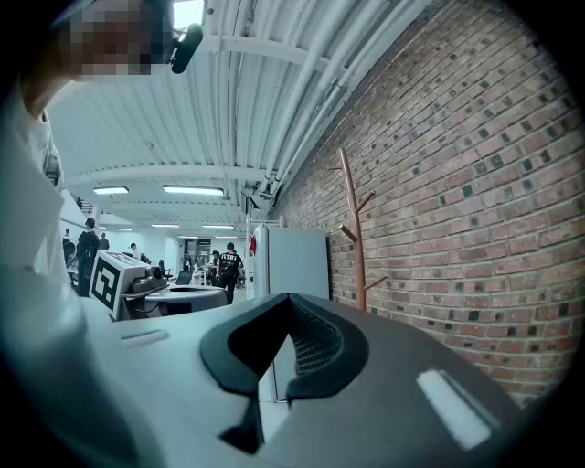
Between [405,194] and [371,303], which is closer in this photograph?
[405,194]

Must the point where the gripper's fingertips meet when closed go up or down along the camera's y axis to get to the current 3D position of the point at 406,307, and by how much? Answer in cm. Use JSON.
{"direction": "down", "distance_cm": 32.3}

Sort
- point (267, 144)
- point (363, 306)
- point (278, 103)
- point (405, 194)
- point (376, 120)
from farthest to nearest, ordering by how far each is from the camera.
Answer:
1. point (267, 144)
2. point (278, 103)
3. point (376, 120)
4. point (405, 194)
5. point (363, 306)

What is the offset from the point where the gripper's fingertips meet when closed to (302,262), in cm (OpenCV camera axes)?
(7.1, 18.3, 88.6)

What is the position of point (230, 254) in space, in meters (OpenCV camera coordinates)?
(-1.440, 0.551, 2.986)

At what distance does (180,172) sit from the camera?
194.6 centimetres

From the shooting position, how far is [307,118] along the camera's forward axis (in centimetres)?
107.5

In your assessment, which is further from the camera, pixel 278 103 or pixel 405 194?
pixel 278 103

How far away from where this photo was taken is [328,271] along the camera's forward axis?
1.17 meters

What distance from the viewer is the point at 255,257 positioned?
103.9 centimetres

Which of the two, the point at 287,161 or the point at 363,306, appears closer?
the point at 363,306

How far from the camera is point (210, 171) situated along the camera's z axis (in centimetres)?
210.6

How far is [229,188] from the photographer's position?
9.307 feet

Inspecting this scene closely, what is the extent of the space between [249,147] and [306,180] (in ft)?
3.56

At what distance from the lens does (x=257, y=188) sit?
2.97 meters

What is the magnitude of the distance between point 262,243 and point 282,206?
1.85 meters

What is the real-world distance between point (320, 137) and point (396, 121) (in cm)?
94.7

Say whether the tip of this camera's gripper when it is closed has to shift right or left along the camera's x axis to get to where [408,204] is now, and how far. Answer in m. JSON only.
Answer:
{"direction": "right", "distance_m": 0.557}

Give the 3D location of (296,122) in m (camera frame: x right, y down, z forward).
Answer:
(0.035, -1.177, 1.279)

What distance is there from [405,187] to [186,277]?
3677 mm

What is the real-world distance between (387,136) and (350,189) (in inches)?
20.10

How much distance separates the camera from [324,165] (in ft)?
4.14

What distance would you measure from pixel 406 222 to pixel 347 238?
0.44 metres

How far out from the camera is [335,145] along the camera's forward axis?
109.3cm

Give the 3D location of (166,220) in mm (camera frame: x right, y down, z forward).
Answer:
(-4141, -325, 3567)

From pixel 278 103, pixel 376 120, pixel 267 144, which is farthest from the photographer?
pixel 267 144

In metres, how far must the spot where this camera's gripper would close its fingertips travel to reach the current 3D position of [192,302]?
0.11
